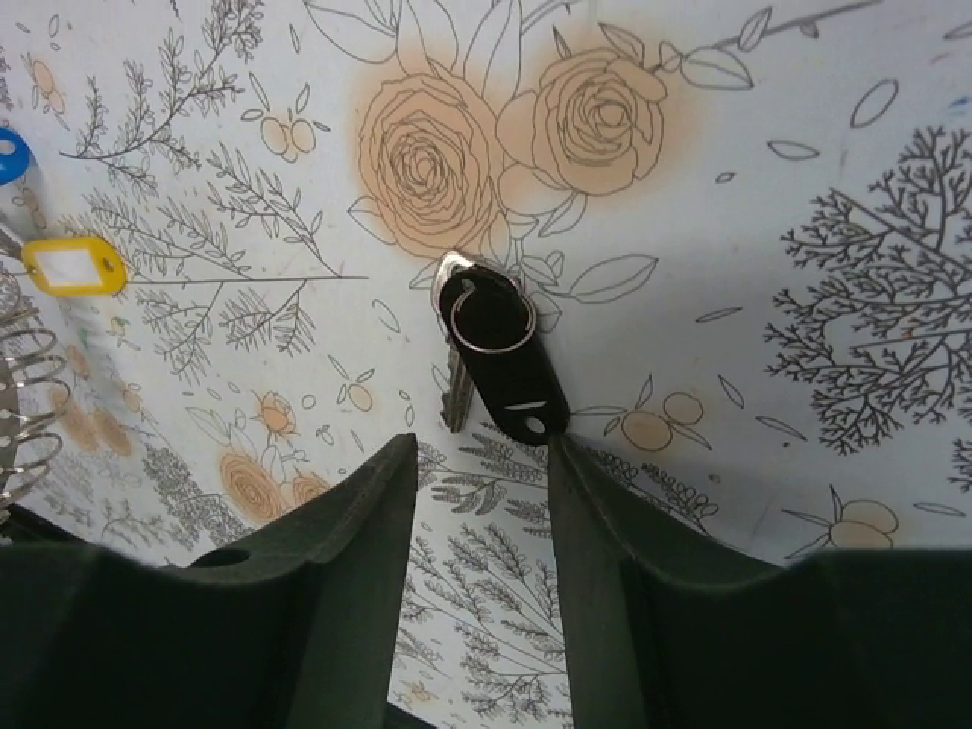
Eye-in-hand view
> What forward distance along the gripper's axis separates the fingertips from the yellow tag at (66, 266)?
Approx. 0.100 m.
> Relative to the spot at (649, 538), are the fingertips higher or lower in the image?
The fingertips are higher in the image.
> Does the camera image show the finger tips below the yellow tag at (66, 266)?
Yes.
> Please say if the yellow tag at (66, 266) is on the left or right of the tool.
Easy: left.
